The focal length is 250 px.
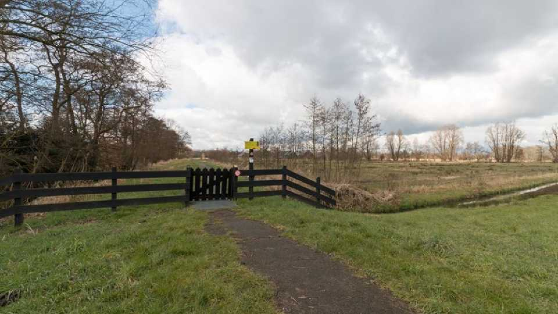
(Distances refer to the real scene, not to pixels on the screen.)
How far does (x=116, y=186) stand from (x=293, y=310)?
6306mm

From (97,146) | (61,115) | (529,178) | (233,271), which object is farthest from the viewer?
(529,178)

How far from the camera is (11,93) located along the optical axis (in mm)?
8180

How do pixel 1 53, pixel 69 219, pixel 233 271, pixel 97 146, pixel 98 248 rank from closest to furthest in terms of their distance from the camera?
pixel 233 271, pixel 98 248, pixel 69 219, pixel 1 53, pixel 97 146

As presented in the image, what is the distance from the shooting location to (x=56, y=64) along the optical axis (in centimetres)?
1100

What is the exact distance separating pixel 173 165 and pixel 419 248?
43.3 m

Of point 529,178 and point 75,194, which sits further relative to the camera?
point 529,178

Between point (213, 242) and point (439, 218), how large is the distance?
832 cm

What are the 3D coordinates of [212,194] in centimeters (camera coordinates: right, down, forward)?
(-214, 122, 816)

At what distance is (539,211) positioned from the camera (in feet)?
34.1

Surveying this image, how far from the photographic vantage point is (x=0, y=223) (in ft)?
21.5

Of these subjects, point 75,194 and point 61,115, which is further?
point 61,115

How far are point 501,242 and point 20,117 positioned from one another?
1605 cm

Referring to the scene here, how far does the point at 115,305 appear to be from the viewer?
246 centimetres

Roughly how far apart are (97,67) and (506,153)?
90.9 metres

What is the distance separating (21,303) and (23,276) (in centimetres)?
70

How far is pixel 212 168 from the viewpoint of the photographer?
836cm

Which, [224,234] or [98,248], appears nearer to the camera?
[98,248]

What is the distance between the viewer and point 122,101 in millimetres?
15445

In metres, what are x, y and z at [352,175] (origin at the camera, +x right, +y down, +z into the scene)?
(4.65, 1.16, 16.05)

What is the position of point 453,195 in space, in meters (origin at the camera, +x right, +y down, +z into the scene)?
(10.45, 2.33, 15.12)

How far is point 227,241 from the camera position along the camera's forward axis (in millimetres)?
4324

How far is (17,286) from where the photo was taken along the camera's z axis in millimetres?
2801
